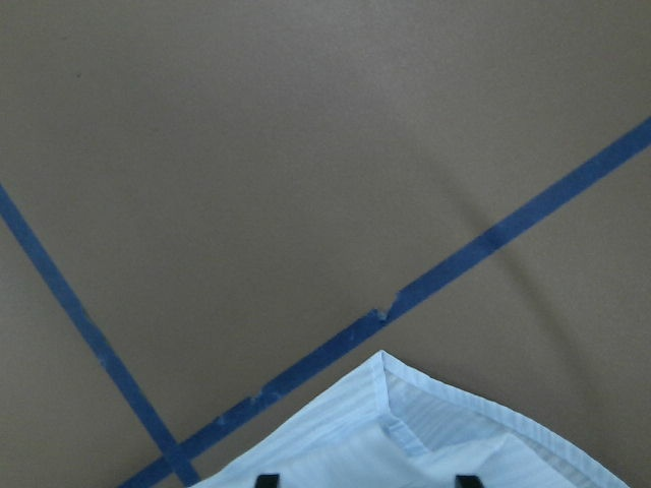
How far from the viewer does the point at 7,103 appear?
0.245m

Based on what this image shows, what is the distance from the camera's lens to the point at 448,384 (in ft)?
0.686

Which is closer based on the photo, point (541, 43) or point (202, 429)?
point (541, 43)

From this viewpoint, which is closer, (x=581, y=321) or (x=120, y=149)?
(x=581, y=321)

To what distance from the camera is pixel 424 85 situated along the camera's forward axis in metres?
0.212

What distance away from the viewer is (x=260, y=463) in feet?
0.723

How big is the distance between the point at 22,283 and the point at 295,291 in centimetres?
14.4

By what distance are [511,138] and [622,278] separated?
0.250 ft

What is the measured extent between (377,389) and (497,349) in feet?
0.184

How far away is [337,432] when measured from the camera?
0.707 feet

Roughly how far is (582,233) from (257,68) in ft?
0.541

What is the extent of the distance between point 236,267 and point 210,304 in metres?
0.022

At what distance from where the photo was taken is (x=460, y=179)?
0.687ft

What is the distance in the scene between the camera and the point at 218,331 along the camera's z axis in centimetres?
22.7

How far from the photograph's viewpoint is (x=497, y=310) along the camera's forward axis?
0.680ft

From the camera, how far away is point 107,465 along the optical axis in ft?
0.775

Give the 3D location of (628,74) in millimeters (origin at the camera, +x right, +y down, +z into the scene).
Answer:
(127, -71, 198)

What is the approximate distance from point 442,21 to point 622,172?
0.101m

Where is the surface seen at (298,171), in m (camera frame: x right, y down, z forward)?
(-0.013, -0.033, 0.221)

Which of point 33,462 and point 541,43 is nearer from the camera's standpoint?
point 541,43

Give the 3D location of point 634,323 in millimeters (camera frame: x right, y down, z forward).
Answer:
(132, 35, 201)
